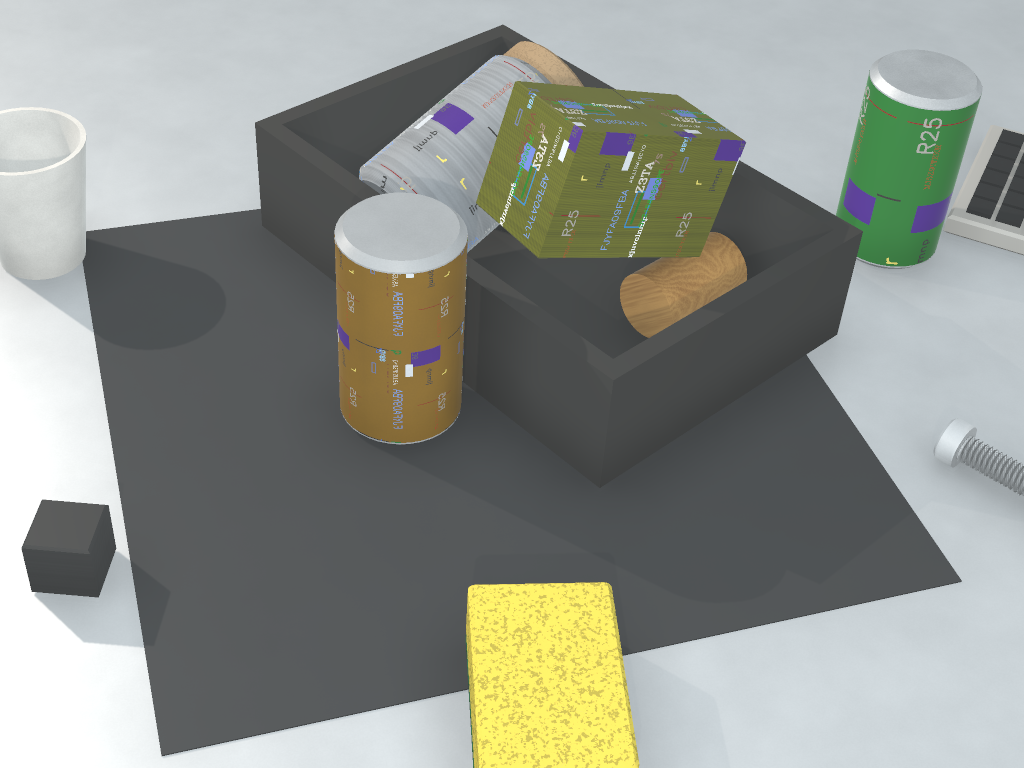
<question>Tell me the distance from the viewpoint to the cylinder near column 681, row 285. Use centimeters. Just the number.</question>
<answer>85.8</answer>
<question>Tell me the distance from the viewpoint to the surface at column 378, row 141. Use centimeters. Just the number.</question>
<answer>96.4</answer>
<question>Tell me the distance from the viewpoint to the can near column 400, row 316. Use centimeters. Just the number.</question>
<answer>74.3</answer>
<question>Tell me the distance from the viewpoint to the box near column 607, row 172. Use centimeters. Just the number.</question>
<answer>79.1</answer>
<question>Tell me the distance from the viewpoint to the surface at column 395, row 353. Use centimeters. Just the number.</question>
<answer>75.9</answer>
<question>Tell me the distance from the viewpoint to the surface at column 971, row 148. Use centimeters. Just the number.</question>
<answer>106.2</answer>
